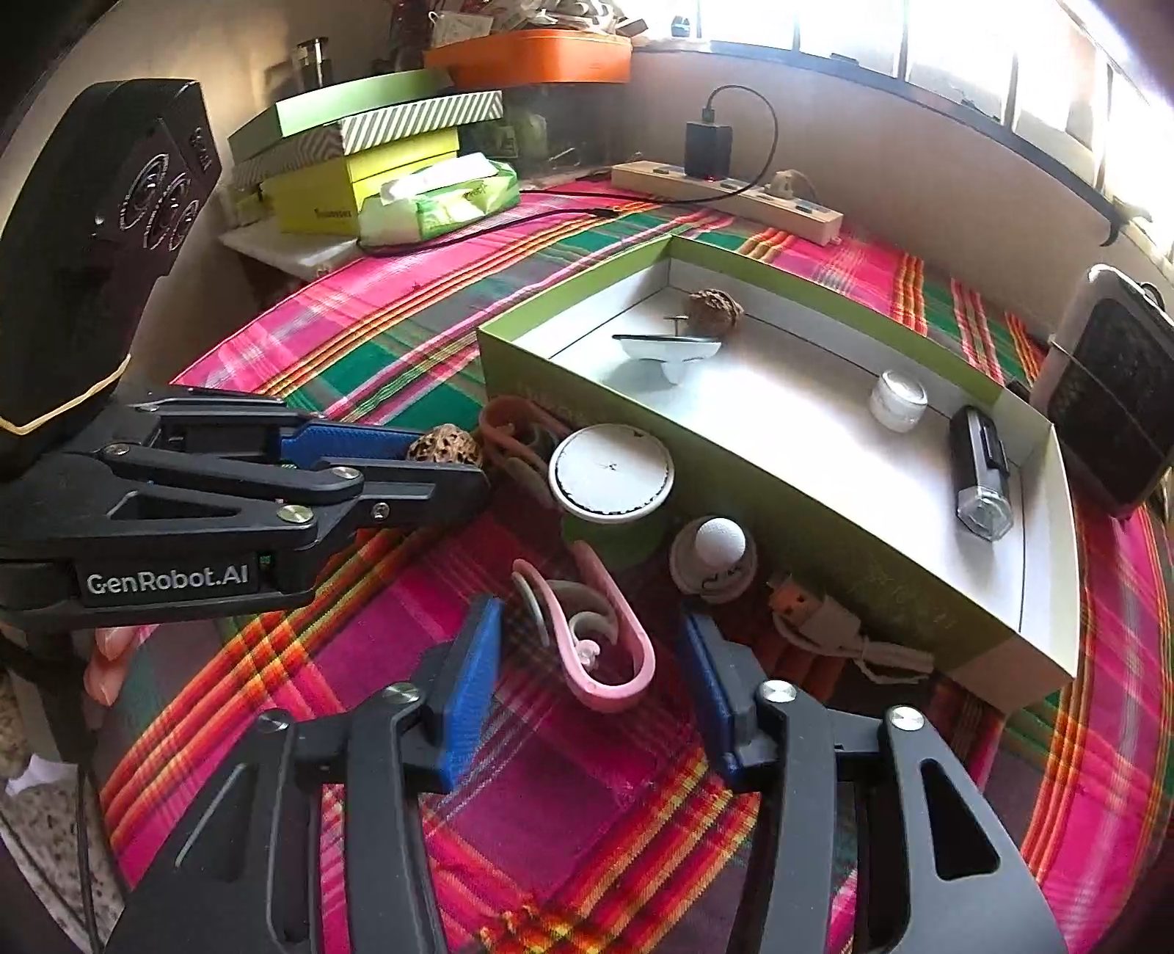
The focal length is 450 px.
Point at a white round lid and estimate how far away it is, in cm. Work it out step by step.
Pixel: (609, 472)
Edge pixels: (549, 473), (673, 473)
Span in the image = 673 − 549 = 124 px
Physical span ≈ 3.3 cm
Distance from the camera = focal length × physical span ÷ span in the image = 450 × 3.3 ÷ 124 = 12.0 cm
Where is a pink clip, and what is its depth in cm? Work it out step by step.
Pixel: (596, 607)
Edge pixels: (555, 642), (628, 604)
Span in the image = √((628 − 555)² + (642 − 604)²) = 82 px
Physical span ≈ 2.1 cm
Distance from the camera = focal length × physical span ÷ span in the image = 450 × 2.1 ÷ 82 = 11.5 cm
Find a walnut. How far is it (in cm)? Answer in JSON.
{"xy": [446, 445], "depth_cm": 13.8}
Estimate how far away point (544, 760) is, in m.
0.10
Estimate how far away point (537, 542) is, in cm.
14.4
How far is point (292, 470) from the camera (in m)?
0.09
